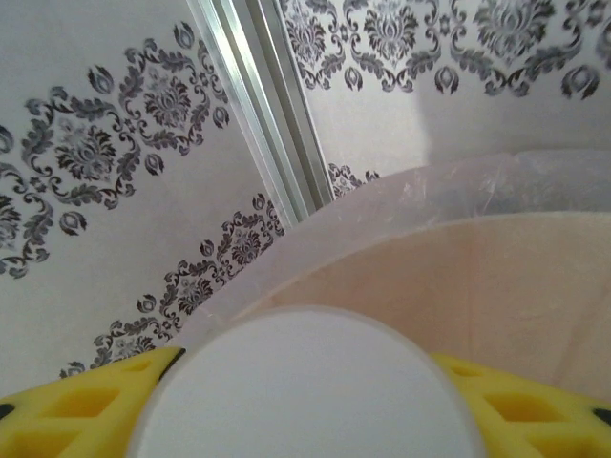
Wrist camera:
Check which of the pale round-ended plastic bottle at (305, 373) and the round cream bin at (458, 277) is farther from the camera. The round cream bin, I'd say.
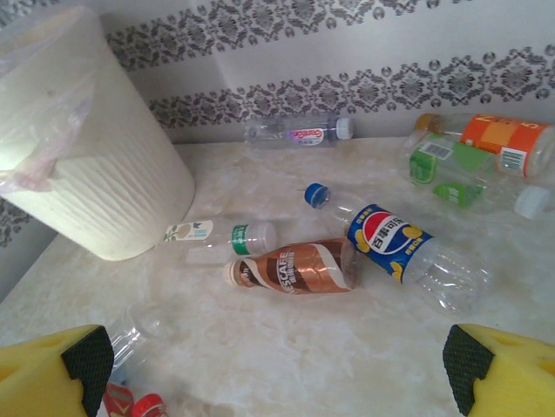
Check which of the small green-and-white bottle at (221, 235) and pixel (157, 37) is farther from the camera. Pixel (157, 37), I'd say.
